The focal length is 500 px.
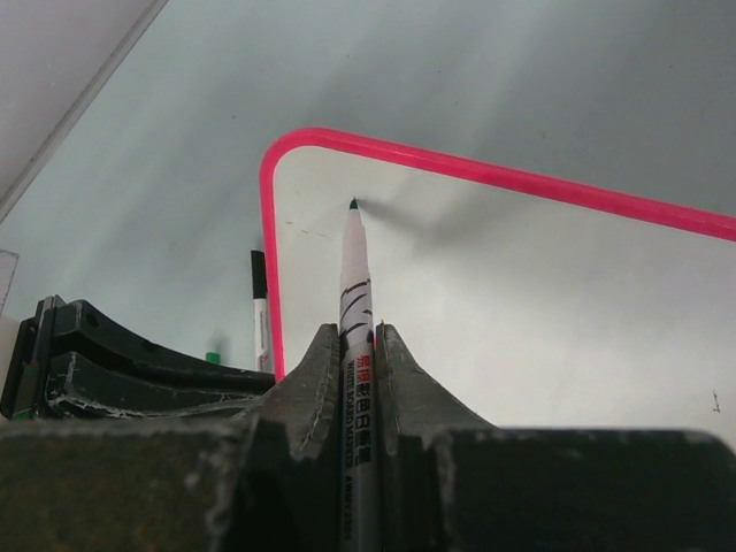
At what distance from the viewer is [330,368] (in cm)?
10.5

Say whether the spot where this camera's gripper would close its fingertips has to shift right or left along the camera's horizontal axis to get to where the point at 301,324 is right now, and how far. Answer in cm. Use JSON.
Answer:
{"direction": "left", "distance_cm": 3.0}

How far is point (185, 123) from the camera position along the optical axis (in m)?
0.464

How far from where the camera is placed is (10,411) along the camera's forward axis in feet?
0.623

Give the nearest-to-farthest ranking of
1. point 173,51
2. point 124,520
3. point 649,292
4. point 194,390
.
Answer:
1. point 124,520
2. point 649,292
3. point 194,390
4. point 173,51

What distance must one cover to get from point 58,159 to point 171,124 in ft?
0.414

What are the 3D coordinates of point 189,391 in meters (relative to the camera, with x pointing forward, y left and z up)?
(0.242, 0.088, -0.057)

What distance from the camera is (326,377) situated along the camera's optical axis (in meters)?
0.099

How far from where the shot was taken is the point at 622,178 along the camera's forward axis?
382 mm

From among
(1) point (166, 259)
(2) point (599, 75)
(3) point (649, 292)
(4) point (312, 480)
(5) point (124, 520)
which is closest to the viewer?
(5) point (124, 520)

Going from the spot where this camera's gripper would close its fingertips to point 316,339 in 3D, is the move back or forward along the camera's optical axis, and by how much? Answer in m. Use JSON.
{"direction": "back", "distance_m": 0.023}

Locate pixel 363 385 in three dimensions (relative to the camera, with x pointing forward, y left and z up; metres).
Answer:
(0.111, 0.001, -0.025)

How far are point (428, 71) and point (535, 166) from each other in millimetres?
125

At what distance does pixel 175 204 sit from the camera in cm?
45.1

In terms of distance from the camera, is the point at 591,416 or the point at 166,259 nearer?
the point at 591,416

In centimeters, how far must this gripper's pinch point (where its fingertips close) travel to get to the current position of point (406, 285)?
6.1

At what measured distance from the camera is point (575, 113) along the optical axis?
399 mm

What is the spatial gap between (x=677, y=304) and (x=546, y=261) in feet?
0.154

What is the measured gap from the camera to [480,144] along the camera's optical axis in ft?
1.338

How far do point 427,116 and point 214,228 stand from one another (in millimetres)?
210

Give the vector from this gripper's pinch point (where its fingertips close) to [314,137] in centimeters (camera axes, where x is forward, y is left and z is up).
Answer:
(2.5, 1.7, 6.7)

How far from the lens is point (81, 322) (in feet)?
0.713

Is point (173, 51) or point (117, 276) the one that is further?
point (173, 51)

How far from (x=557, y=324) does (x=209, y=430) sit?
183 mm

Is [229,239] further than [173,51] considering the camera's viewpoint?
No

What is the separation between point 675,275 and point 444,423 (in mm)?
128

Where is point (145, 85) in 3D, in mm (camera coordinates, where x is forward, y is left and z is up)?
(480, 218, 187)
